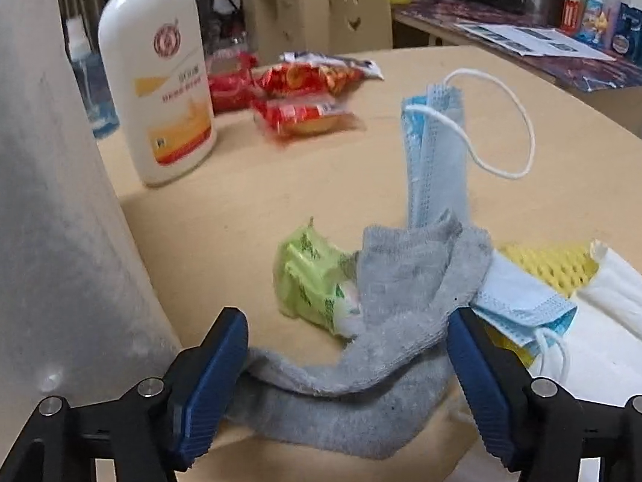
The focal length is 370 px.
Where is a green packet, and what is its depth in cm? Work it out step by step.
Position in the image: (311, 279)
Endpoints: (275, 257), (357, 293)
Size in pixels = √((357 - 275)² + (293 - 257)²) = 90 px
Physical size ≈ 3.7 cm
Depth = focal length × physical size / size in pixels = 370 × 3.7 / 90 = 15.2 cm
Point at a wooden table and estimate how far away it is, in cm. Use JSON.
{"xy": [615, 183], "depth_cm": 26.5}
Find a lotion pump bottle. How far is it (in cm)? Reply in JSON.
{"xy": [160, 87], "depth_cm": 21.0}
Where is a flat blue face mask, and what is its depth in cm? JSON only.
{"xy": [524, 303], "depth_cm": 13.5}
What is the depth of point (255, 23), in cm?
214.1
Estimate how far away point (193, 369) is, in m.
0.079
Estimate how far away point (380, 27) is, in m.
0.808
